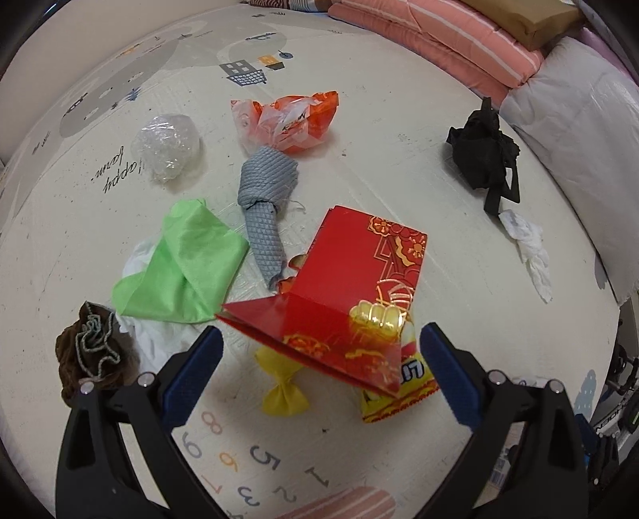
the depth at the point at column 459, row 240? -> 0.22 metres
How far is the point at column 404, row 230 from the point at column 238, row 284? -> 0.14 metres
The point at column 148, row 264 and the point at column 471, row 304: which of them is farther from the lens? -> The point at column 471, row 304
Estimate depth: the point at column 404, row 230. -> 0.19 metres
